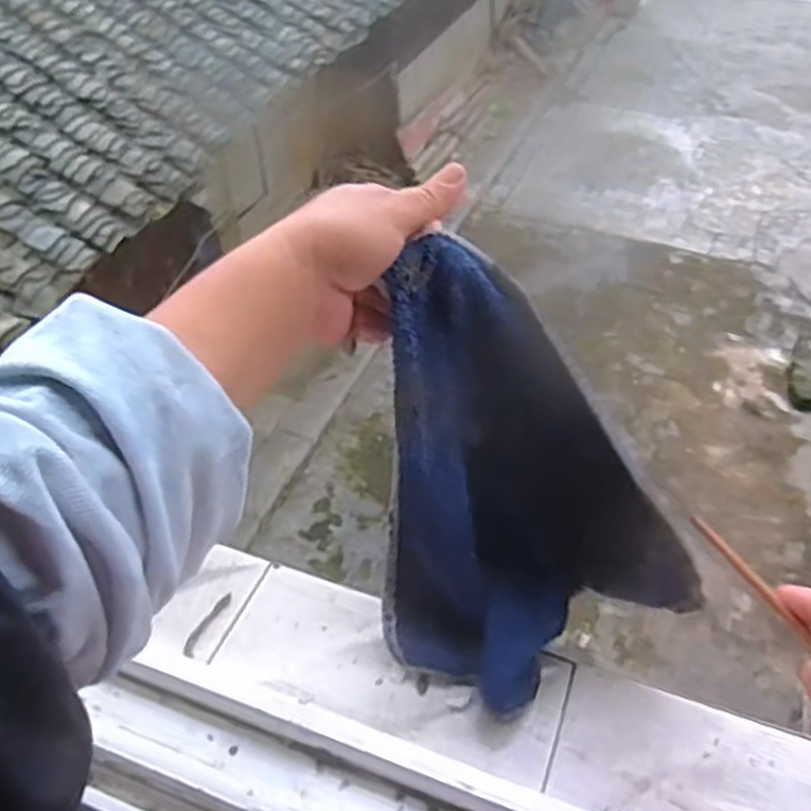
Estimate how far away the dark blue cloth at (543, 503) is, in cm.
44.3
